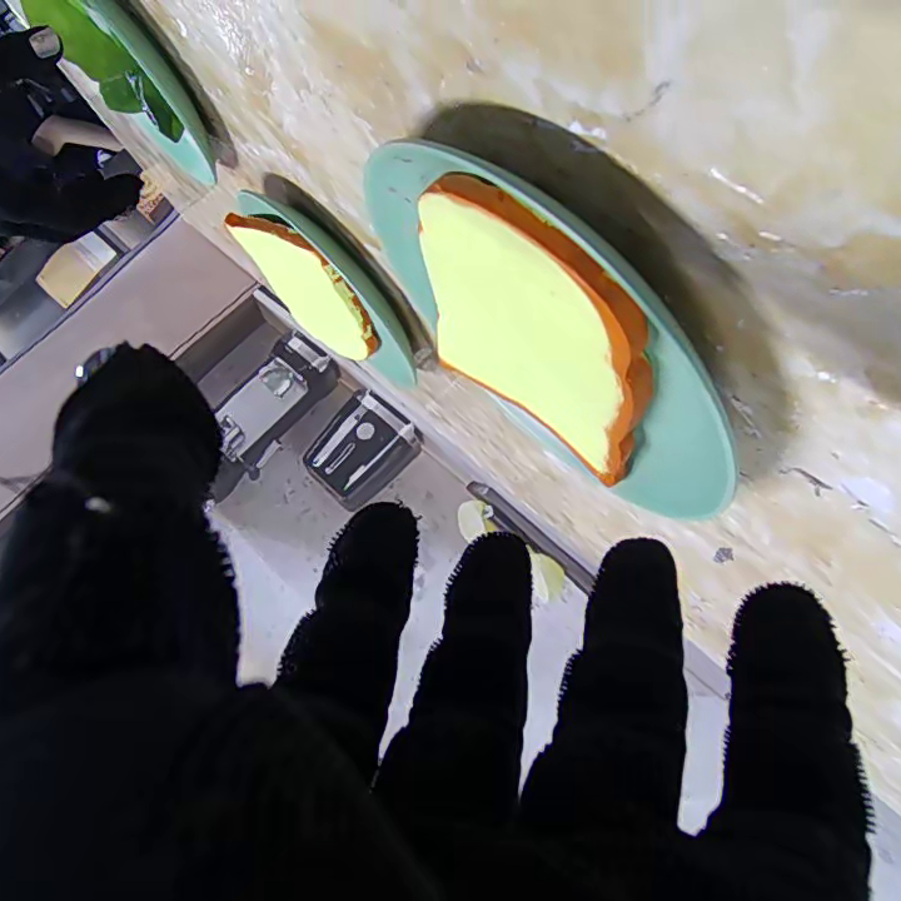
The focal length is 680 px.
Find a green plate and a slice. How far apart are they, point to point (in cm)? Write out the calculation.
Green plate: pixel (678, 483), depth ≈ 25.9 cm
Slice: pixel (539, 320), depth ≈ 23.6 cm
Gap across the image ≈ 8.1 cm
Depth gap = 25.9 − 23.6 = 2.3 cm
Straight-line distance = √(gap across the image² + depth gap²) = √(8.1² + 2.3²) = 8.4 cm
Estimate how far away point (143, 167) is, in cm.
89.4
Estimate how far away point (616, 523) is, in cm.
43.5
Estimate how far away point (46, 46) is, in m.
0.382
